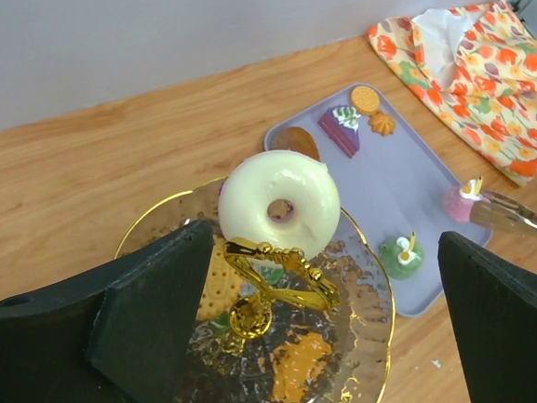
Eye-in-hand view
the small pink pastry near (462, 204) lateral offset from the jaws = Right 17.2 cm
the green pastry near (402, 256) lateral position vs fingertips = Right 9.2 cm
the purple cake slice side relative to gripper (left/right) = Right
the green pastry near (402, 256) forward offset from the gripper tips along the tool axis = 16.8 cm
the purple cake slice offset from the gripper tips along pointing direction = 33.2 cm
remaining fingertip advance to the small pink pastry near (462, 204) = 23.3 cm
